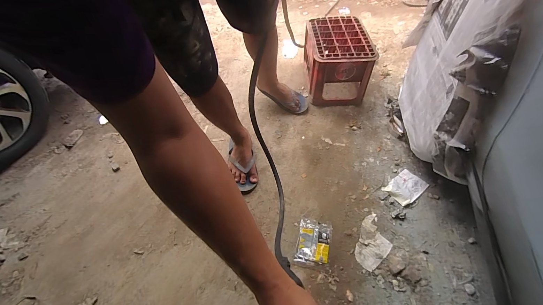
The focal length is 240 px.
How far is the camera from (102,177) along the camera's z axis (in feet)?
3.346

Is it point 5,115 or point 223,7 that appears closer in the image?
point 223,7

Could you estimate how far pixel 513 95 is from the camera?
1.491 feet

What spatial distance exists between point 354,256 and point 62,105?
63.29 inches

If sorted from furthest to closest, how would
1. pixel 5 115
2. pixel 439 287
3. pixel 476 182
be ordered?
pixel 5 115
pixel 439 287
pixel 476 182

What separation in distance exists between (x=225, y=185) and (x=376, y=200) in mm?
737

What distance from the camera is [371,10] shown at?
1.842 meters

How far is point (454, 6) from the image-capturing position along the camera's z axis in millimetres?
758

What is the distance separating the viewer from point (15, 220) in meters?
0.917

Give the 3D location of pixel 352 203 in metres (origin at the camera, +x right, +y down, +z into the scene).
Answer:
(0.304, 0.190, 0.889)

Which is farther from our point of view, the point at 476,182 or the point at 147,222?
the point at 147,222

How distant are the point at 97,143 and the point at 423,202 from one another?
4.716ft

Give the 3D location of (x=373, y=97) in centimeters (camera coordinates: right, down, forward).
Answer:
(52.1, -28.1, 121.6)

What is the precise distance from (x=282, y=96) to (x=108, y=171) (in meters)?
0.836

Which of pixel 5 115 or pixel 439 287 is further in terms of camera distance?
pixel 5 115

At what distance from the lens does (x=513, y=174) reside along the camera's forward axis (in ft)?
1.408

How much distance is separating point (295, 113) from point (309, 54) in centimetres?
31.1

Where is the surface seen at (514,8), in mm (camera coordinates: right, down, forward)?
(519, -307, 506)

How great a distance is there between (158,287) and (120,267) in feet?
0.546

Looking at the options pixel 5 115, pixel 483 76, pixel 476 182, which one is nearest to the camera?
pixel 483 76

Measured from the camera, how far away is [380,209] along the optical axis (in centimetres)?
87.1

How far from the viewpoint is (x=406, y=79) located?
107.8cm

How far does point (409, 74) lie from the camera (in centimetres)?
105.9
